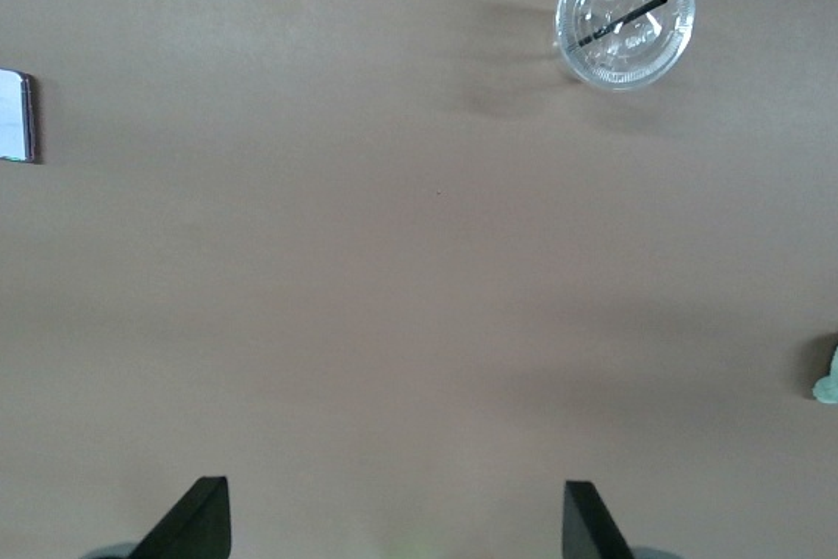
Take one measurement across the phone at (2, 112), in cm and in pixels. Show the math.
True size ≈ 8.6 cm
Edges: (2, 69), (2, 159)
Apparent size = 159 − 69 = 90 px
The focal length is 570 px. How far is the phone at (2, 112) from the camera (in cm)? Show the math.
Depth = focal length × true size ÷ apparent size = 570 × 8.6 ÷ 90 = 54.5 cm
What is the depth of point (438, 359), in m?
0.632
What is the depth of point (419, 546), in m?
0.696
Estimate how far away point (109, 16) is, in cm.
54.9
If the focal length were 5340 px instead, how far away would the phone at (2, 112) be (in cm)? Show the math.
Depth = focal length × true size ÷ apparent size = 5340 × 8.6 ÷ 90 = 510.3 cm
